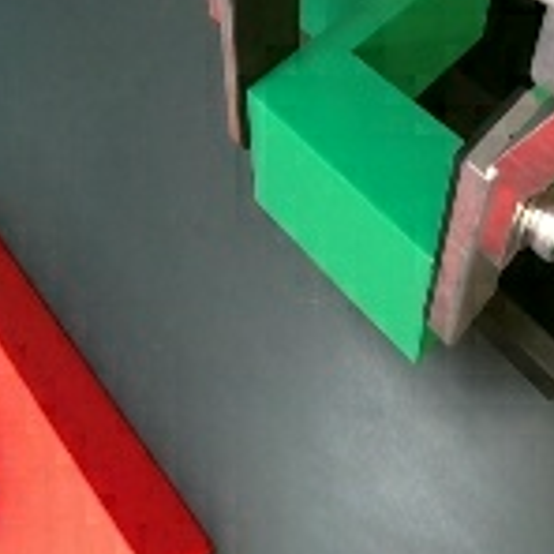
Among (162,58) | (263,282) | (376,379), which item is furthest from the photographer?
(162,58)

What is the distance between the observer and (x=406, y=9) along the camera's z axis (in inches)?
7.29

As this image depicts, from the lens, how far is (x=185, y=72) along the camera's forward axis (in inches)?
11.59

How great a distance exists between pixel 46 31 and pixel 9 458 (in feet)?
0.630

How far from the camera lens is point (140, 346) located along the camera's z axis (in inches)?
10.85

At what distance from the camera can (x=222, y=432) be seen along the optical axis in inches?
9.89

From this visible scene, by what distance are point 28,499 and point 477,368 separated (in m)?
0.171

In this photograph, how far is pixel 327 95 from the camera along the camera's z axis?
6.47 inches

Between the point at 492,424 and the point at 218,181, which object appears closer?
the point at 492,424

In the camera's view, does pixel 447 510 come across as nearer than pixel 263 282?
Yes

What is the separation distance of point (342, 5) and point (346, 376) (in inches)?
4.14

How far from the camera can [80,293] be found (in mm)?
295

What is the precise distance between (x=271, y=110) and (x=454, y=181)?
6.0 centimetres

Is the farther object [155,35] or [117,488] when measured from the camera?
[155,35]

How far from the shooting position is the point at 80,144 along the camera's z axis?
12.32 inches

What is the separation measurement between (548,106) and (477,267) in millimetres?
28

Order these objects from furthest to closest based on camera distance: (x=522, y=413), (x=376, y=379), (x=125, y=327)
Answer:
(x=125, y=327), (x=376, y=379), (x=522, y=413)

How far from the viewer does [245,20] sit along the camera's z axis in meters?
0.157

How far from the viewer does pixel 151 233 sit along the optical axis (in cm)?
28.5

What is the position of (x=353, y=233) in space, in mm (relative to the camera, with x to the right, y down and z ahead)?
(20, -8, 152)

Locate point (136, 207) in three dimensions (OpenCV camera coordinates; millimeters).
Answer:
(-68, -25, 291)

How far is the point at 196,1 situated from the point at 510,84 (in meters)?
0.160

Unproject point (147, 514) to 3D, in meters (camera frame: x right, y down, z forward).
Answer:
(-0.049, 0.068, 0.223)
